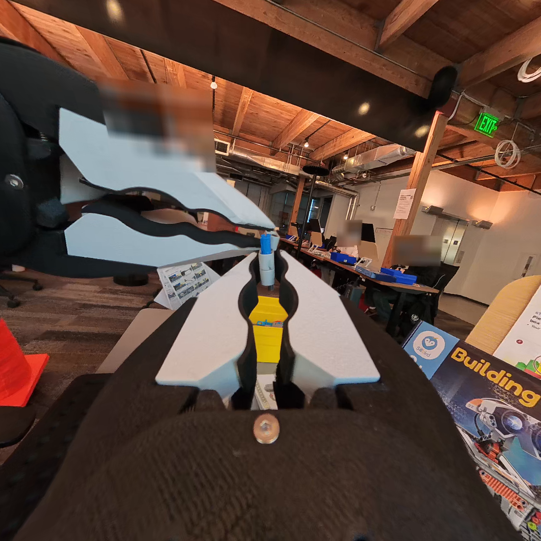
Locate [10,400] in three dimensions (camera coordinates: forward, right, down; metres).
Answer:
(1.003, -1.150, 0.573)

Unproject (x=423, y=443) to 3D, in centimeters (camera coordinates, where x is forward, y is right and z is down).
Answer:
(5.1, 3.4, 3.9)

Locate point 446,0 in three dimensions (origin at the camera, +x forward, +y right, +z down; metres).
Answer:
(2.228, 1.727, -2.646)

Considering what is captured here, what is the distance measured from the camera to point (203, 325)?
81 millimetres

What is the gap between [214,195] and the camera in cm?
11.1

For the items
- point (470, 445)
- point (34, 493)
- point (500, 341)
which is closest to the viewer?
point (34, 493)

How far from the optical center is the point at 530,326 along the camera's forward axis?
0.331 m

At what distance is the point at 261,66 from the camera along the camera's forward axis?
95.01 inches

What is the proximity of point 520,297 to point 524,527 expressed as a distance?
292mm

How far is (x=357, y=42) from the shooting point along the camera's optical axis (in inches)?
100.96

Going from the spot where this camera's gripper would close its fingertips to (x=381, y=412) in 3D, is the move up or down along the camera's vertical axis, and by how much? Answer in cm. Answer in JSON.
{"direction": "down", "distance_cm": 4.8}

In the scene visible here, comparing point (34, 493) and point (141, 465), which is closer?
point (141, 465)

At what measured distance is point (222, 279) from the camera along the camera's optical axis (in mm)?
106

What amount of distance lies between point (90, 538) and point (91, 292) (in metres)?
2.897

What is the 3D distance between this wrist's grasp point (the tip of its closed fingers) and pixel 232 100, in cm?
609.9

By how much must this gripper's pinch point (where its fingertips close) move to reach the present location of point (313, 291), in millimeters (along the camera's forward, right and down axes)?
(-56, 20, 22)

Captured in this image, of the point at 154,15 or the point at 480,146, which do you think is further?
the point at 480,146

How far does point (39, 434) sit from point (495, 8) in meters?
4.166

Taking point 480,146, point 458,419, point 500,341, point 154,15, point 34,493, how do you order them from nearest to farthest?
1. point 34,493
2. point 458,419
3. point 500,341
4. point 154,15
5. point 480,146

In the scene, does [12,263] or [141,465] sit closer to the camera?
[141,465]

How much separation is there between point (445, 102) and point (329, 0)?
1.746 m

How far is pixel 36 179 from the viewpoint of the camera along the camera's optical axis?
9.6cm

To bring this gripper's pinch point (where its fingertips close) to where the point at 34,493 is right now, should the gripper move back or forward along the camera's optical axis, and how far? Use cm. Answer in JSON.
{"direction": "forward", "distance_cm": 8.0}

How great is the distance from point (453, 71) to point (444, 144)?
209.3cm

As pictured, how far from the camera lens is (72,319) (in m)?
1.797

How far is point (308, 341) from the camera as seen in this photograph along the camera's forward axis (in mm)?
75

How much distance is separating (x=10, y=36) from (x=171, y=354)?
6560mm
